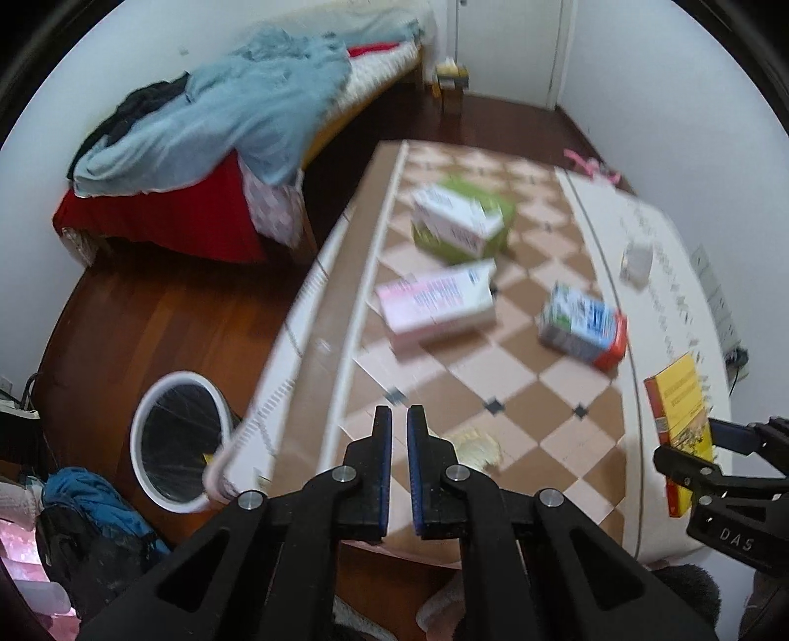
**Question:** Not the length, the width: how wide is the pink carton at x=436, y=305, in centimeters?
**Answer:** About 5.7 centimeters.

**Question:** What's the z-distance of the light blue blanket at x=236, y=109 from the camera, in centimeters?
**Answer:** About 43.0 centimeters.

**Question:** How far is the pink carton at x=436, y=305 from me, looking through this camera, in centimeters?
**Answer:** About 24.8 centimeters.

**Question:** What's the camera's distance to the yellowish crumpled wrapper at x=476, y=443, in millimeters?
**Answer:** About 224 millimeters.

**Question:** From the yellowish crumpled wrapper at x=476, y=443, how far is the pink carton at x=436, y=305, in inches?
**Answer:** About 4.6 inches.

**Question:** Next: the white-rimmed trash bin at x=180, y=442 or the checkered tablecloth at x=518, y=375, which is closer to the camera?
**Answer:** The checkered tablecloth.

